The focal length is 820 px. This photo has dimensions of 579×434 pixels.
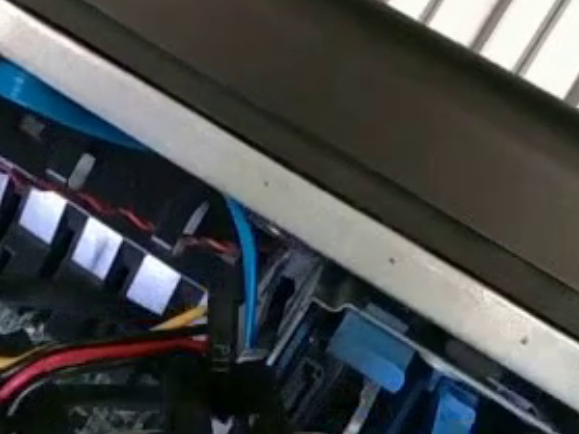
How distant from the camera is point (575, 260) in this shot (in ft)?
0.522

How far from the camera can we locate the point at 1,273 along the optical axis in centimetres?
25.2

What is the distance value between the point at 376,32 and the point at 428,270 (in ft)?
0.154

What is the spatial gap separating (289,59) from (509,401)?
0.272 feet

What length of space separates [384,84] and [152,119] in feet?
0.153

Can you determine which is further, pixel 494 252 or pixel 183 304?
pixel 183 304

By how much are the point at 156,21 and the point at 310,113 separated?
36mm

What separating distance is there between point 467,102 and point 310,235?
0.128ft

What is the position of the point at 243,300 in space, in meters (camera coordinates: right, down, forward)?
(-0.013, 0.023, 0.228)

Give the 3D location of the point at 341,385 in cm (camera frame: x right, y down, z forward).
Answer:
(1.1, 3.6, 18.4)

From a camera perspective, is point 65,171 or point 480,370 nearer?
point 480,370

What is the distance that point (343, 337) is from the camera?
0.578 feet

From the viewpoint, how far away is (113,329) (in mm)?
251

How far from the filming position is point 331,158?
0.162m

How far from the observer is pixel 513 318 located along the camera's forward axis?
0.162m

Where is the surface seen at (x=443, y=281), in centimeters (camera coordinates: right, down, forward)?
(2.8, 1.2, 16.2)

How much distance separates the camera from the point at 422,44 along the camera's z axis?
0.534 feet

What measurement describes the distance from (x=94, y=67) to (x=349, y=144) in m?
0.055

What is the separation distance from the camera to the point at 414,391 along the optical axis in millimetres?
216

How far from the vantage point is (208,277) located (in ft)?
0.771
